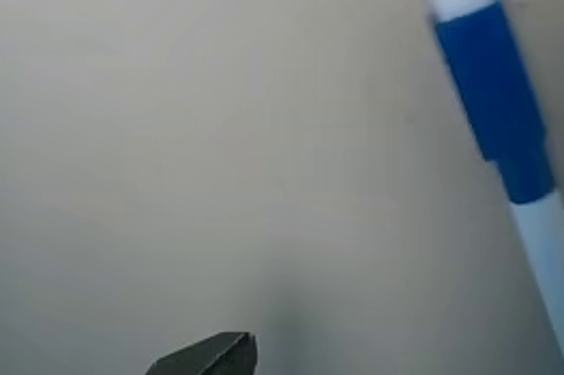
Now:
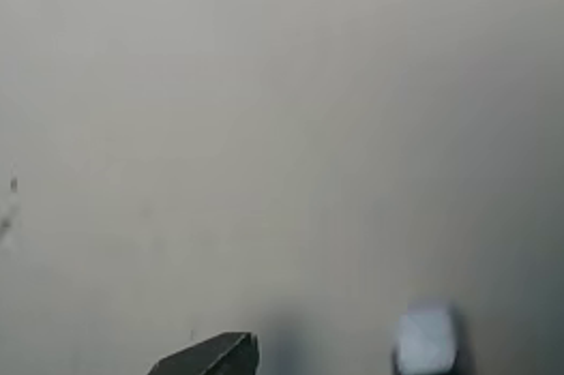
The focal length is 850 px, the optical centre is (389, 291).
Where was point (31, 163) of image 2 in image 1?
out of view
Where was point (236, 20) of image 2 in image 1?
out of view
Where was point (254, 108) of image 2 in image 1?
out of view
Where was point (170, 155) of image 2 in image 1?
out of view
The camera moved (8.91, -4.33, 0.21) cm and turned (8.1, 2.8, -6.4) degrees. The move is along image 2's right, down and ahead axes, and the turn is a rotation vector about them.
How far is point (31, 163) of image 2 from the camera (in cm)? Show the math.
Same point in image 1: out of view, so can't triangulate
Estimated depth ~ 12.5 cm
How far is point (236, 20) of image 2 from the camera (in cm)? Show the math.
Same point in image 1: out of view, so can't triangulate
Estimated depth ~ 11.9 cm
